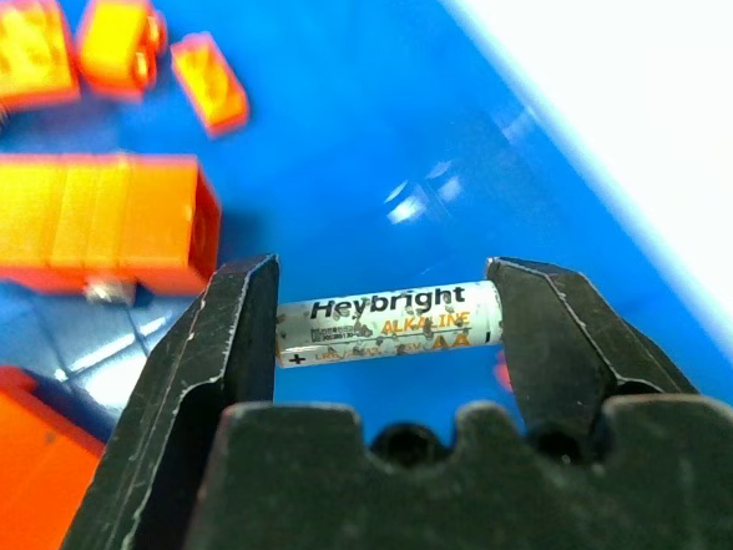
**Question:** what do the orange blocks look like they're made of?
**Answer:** plastic, by the look of it

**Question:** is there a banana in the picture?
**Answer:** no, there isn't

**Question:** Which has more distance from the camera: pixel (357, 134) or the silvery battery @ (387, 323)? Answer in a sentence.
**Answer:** Of the pair the silvery battery @ (387, 323) and pixel (357, 134), the one farther out is pixel (357, 134).

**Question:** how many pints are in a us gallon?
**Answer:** there are 8 pints in a us gallon.

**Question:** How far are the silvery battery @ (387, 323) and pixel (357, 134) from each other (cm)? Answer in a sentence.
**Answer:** The vector from the silvery battery @ (387, 323) to pixel (357, 134) has a length of 9.7 cm.

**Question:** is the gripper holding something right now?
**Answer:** yes, it has a battery between its jaws.

